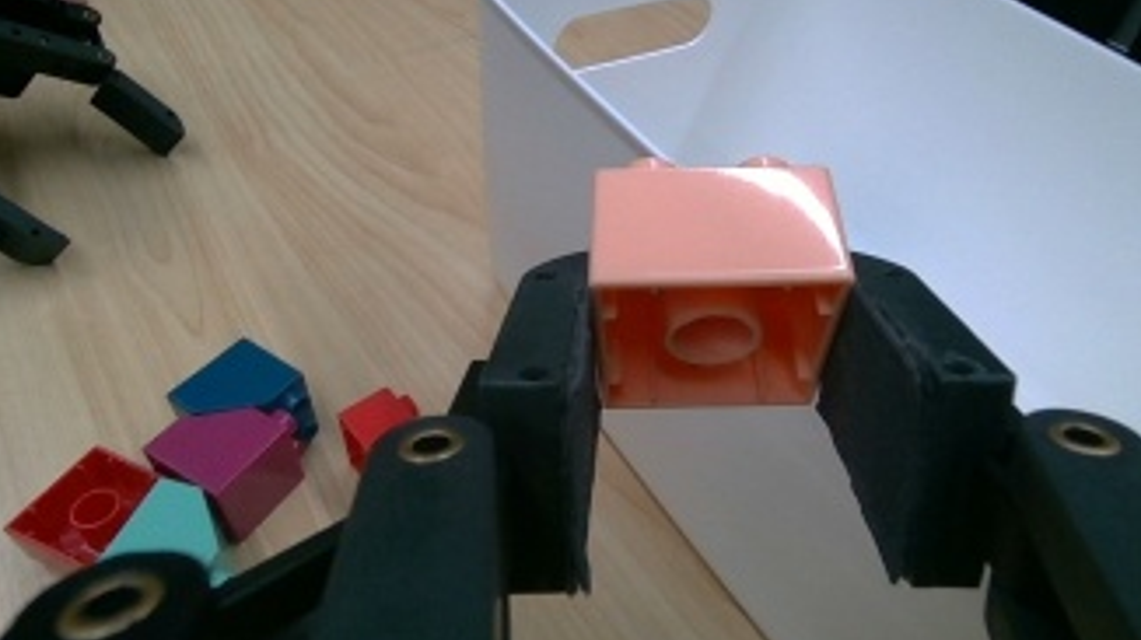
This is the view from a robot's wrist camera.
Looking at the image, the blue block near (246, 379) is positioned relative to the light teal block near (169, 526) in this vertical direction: up.
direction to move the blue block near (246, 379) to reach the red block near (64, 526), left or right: left
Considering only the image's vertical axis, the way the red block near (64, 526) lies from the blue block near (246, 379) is down.
